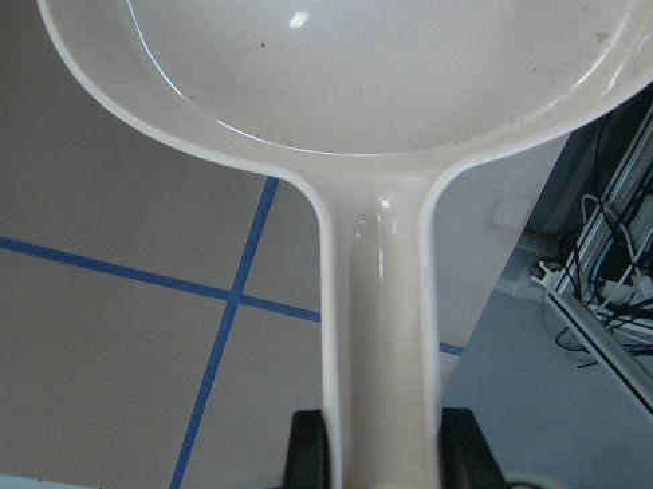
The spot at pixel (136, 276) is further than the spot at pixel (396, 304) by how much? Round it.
36 centimeters
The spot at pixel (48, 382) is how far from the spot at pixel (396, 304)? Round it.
48 centimeters
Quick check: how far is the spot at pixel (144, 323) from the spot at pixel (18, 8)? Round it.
26 centimeters
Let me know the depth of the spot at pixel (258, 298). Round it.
53 centimeters
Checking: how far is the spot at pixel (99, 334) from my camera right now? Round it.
53 centimeters
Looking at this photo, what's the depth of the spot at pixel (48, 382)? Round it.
55 centimeters
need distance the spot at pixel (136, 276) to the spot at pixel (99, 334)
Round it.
6 centimeters
